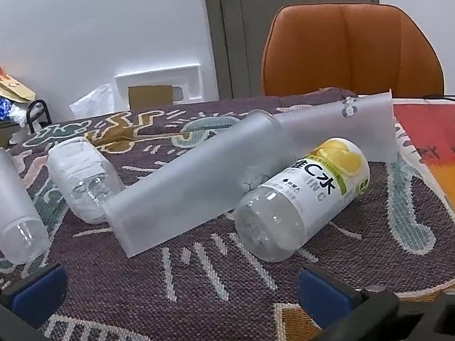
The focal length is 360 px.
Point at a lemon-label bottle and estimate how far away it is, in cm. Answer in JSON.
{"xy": [305, 199], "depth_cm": 26.8}
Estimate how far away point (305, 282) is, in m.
0.120
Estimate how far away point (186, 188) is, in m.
0.327
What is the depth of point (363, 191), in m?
0.335
